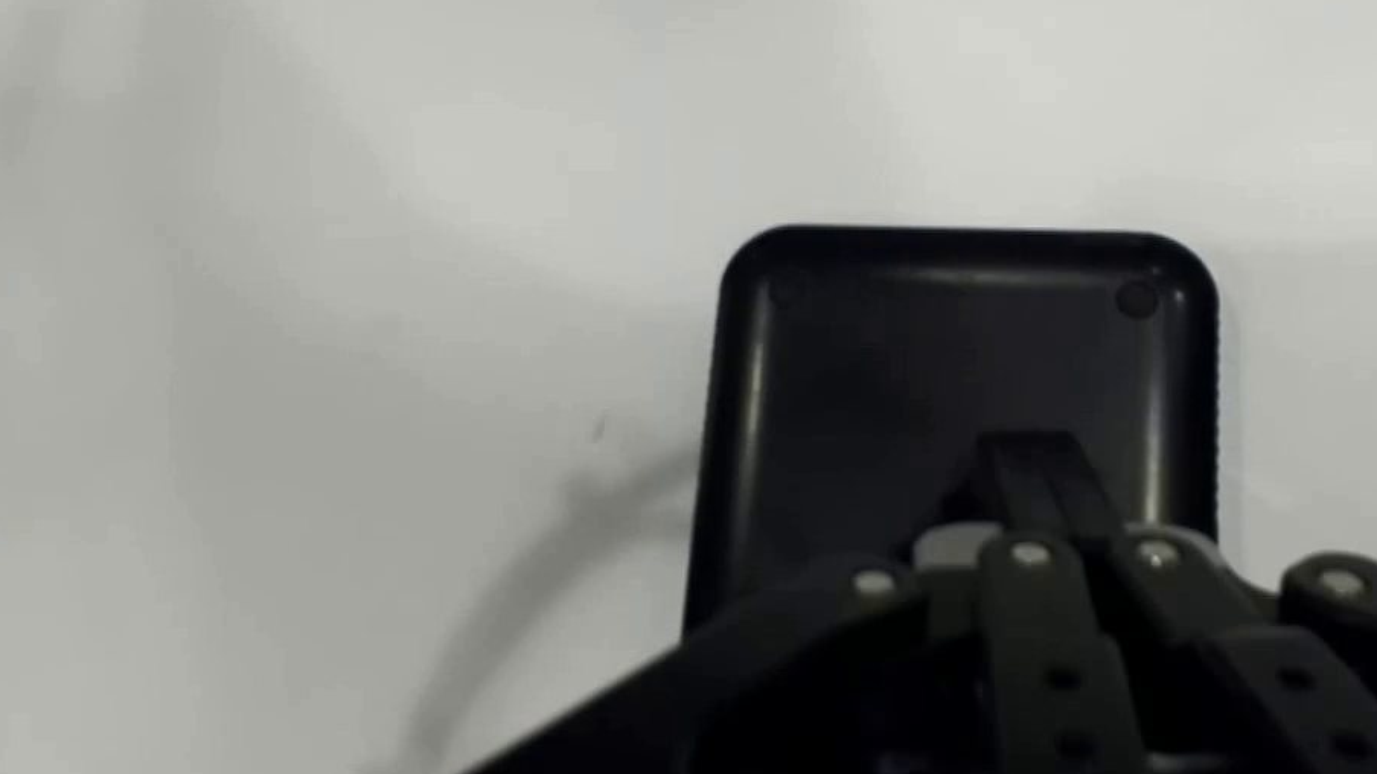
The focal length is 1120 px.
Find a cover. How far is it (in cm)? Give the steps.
Position in the image: (890, 367)
Opposite edges: (703, 432), (1218, 438)
Size in pixels = sqrt((1218 - 703)^2 + (438 - 432)^2) = 515 px
True size: about 8.4 cm
Depth = focal length * true size / size in pixels = 1120 * 8.4 / 515 = 18.3 cm
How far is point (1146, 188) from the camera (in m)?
0.197
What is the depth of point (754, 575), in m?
0.184
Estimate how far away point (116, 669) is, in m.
0.209
